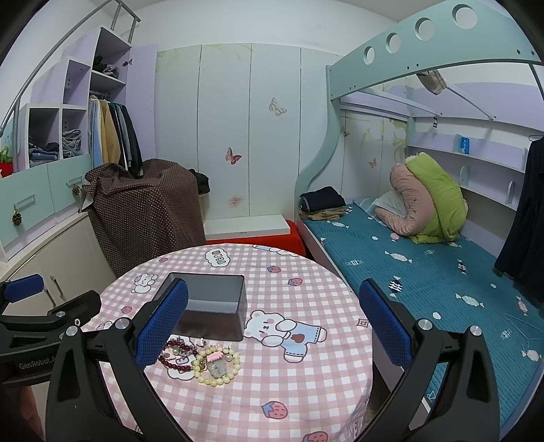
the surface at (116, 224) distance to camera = 827 mm
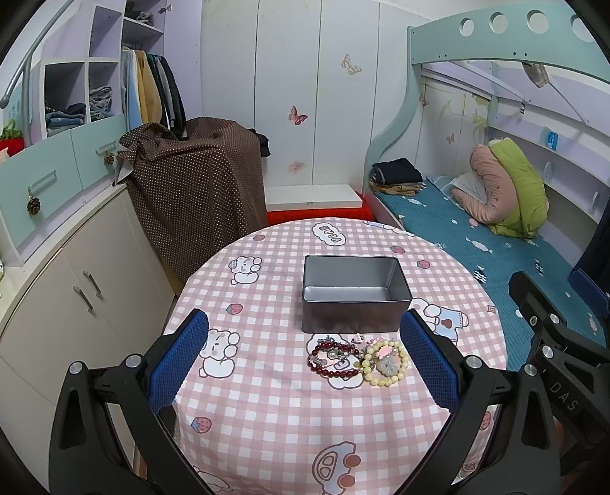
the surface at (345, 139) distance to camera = 1479 mm
